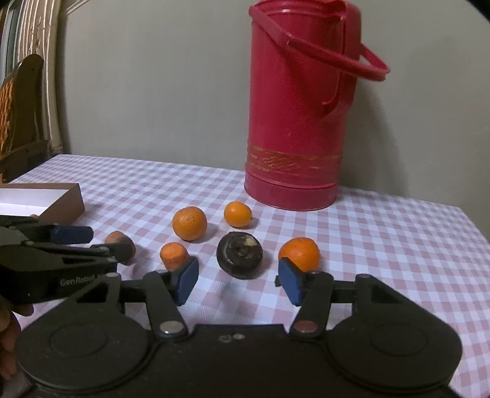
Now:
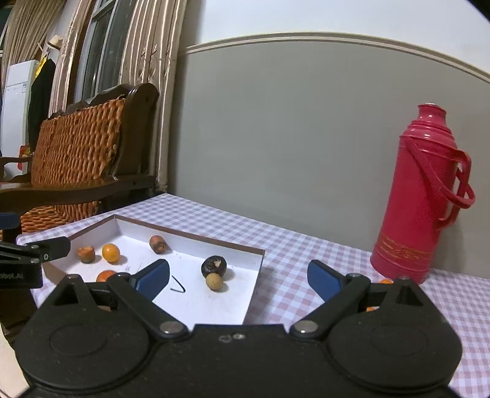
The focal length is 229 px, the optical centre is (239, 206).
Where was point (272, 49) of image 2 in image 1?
out of view
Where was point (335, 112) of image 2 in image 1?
[190, 19]
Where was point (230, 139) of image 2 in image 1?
[100, 82]
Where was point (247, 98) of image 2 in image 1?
[110, 37]
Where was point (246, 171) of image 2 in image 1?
[115, 110]
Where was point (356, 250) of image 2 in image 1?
[231, 171]
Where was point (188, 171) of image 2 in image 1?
[75, 127]
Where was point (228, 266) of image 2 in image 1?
hidden
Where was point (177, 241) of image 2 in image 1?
[24, 194]
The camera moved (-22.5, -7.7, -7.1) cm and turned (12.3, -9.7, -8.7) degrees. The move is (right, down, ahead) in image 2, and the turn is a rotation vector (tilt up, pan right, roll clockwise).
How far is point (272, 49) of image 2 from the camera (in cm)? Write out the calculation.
In image 1: out of view, so can't triangulate
Depth ≈ 54.4 cm
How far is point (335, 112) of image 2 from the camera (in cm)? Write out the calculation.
In image 1: (190, 19)
Lens distortion: too large to triangulate
Depth ≈ 50.8 cm
